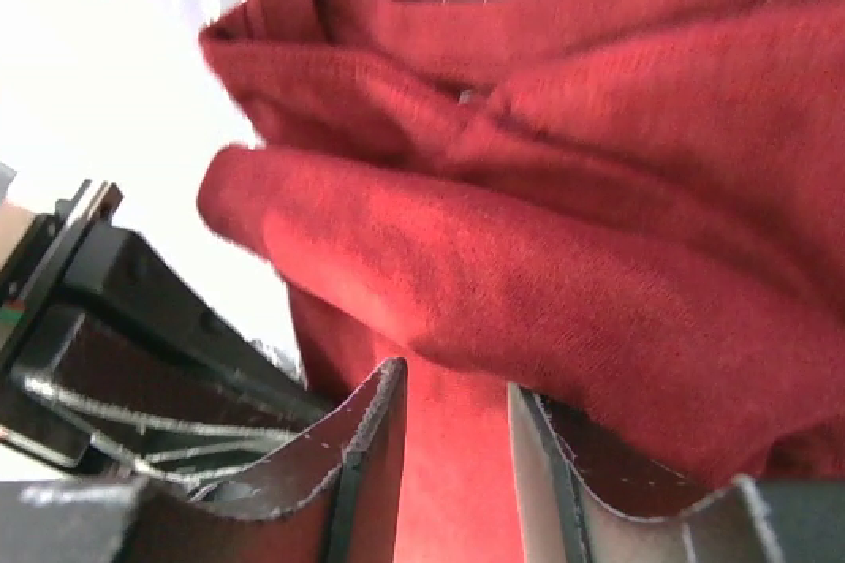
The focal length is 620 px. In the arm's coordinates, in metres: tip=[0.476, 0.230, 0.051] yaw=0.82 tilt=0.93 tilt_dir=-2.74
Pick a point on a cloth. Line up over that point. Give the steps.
Cloth: pixel (652, 190)
Going straight down, the gripper lands at: (456, 368)
Gap right in the image ~ 0.027 m
Gap up in the image ~ 0.046 m
Image right, in the arm's axes = (cos(yaw), sin(yaw)) = (cos(0.82), sin(0.82)) = (0.682, 0.731)
Image up, in the arm's axes = (-sin(yaw), cos(yaw)) = (-0.731, 0.682)
Move = gap right * image right + gap up * image up = 0.027 * (0.682, 0.731) + 0.046 * (-0.731, 0.682) = (-0.015, 0.051) m
Goal = tip + move = (0.476, 0.230) + (-0.015, 0.051) = (0.461, 0.281) m
Length of the move = sqrt((-0.015)**2 + 0.051**2) = 0.053 m
Already lined up (within 0.02 m)? 0.053 >= 0.02, so no
